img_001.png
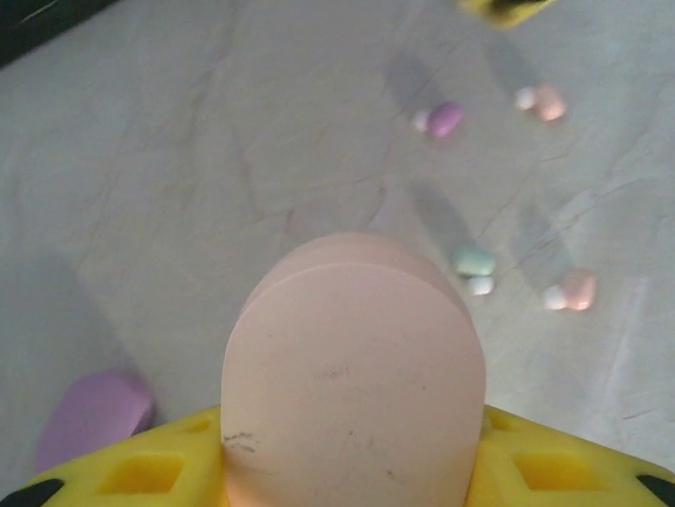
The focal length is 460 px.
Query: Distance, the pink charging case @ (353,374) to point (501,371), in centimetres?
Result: 18.9
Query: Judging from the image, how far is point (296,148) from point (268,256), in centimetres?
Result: 6.7
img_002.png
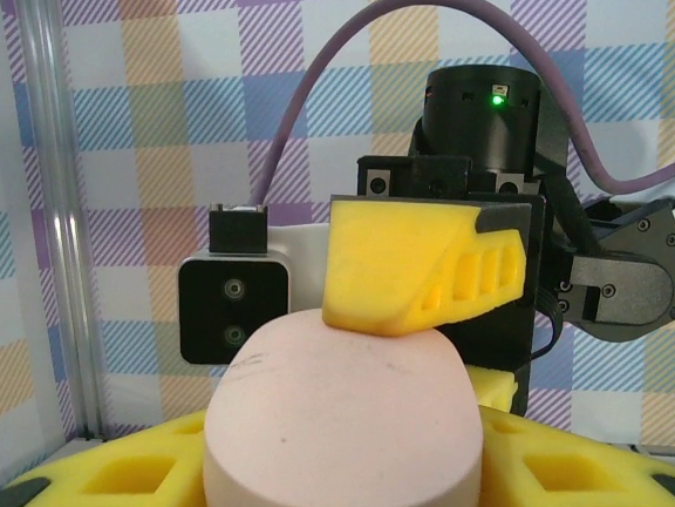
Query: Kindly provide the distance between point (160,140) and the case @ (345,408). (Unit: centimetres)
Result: 68.6
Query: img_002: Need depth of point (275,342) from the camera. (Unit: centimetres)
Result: 7.9
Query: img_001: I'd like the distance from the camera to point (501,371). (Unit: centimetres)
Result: 23.1
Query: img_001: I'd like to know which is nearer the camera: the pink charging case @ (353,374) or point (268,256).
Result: pink charging case @ (353,374)
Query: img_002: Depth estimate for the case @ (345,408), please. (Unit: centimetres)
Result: 6.2
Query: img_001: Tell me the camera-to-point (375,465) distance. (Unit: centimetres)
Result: 6.8
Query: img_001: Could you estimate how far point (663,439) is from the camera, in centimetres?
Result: 21.6
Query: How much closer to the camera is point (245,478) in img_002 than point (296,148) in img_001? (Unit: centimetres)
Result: 22.2
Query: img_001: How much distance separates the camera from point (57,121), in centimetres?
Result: 29.4
